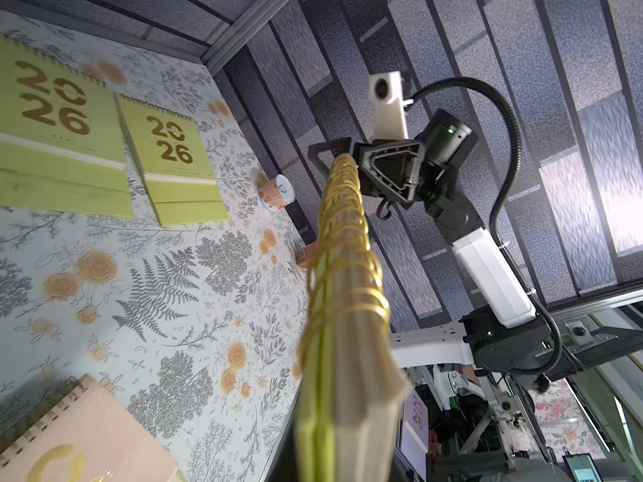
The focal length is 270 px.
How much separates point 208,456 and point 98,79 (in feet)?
1.837

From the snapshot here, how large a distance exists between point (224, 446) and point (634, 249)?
0.970 m

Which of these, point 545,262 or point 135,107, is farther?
point 545,262

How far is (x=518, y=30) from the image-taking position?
0.563m

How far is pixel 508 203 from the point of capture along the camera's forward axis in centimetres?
68.0

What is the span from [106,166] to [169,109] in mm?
220

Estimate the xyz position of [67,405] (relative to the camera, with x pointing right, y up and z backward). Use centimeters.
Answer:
(-22.9, -14.0, -25.4)

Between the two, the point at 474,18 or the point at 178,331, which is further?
the point at 474,18

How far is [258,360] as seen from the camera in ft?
1.664

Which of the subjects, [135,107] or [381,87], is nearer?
[381,87]

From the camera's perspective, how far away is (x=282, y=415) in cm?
50.7

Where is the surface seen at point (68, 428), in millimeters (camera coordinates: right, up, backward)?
(-223, -155, -248)

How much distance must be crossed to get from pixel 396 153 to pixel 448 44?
1.638 feet

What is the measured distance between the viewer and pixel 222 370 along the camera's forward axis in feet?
1.442

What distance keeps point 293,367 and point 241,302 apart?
0.583 feet

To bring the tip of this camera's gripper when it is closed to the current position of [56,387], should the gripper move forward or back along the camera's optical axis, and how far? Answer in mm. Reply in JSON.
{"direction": "forward", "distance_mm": 186}

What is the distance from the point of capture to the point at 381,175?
0.295 meters

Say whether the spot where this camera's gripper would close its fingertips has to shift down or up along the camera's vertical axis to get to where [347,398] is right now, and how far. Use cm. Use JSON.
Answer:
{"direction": "up", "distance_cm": 2.3}

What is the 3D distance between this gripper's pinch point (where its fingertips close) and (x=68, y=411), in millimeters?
294

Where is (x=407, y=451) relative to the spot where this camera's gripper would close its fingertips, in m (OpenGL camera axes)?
(0.245, -0.516, -0.675)

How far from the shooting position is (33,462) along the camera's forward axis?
225 mm

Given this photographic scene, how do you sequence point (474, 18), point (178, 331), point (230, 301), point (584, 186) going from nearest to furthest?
point (178, 331)
point (230, 301)
point (474, 18)
point (584, 186)

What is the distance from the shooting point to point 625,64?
52.8 cm

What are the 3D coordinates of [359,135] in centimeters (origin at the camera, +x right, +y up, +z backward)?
(10.7, 26.8, -73.1)

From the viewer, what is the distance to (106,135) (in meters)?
0.407

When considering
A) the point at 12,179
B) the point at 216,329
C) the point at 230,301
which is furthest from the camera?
the point at 230,301

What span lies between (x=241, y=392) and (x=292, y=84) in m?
0.700
